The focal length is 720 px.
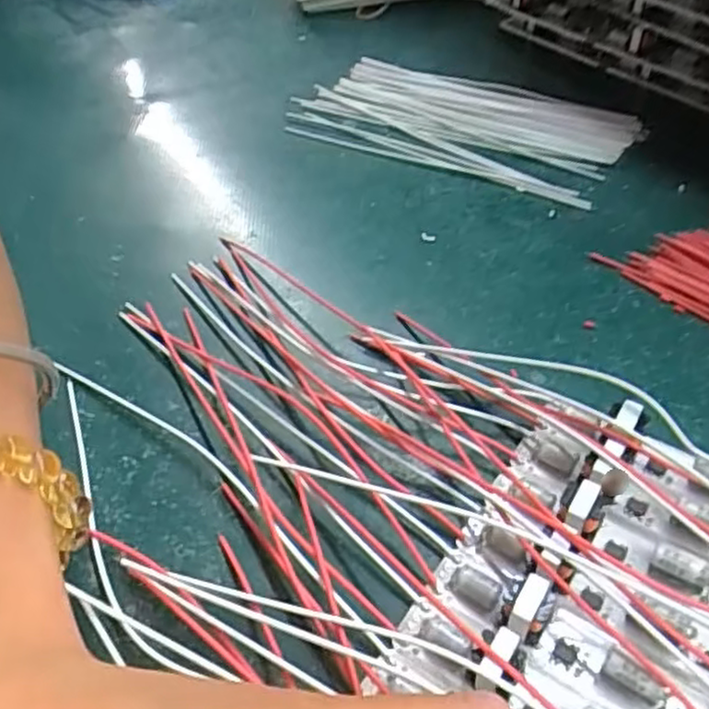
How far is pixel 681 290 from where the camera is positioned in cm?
24.0

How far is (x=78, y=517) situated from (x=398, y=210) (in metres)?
0.168

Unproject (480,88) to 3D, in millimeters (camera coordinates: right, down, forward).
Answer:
(59, -124, 334)

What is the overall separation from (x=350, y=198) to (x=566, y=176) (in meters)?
0.087

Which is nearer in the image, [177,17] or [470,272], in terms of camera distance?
[470,272]

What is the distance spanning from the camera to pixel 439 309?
243 mm

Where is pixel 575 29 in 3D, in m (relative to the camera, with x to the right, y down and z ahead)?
(0.104, -0.153, 0.337)

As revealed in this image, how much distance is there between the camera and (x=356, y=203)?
282 millimetres

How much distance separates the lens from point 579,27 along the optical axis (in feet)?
1.107

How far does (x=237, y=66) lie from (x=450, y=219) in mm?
170

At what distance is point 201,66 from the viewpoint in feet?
1.242

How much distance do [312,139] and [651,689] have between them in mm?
254

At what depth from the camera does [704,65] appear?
0.985 ft

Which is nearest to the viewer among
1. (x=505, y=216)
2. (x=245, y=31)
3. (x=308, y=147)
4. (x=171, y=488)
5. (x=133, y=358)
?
(x=171, y=488)

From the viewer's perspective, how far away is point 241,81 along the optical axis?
0.364 metres

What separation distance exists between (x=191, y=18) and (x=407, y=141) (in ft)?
0.613

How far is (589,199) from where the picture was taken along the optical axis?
11.00 inches

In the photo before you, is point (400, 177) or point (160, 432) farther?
point (400, 177)

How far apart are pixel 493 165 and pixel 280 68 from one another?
13.6 cm

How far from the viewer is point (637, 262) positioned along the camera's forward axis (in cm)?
24.8

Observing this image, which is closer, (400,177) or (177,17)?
(400,177)

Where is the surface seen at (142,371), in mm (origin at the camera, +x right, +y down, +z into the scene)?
(-68, 5, 229)

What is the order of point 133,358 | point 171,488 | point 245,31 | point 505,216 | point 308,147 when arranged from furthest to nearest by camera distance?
1. point 245,31
2. point 308,147
3. point 505,216
4. point 133,358
5. point 171,488
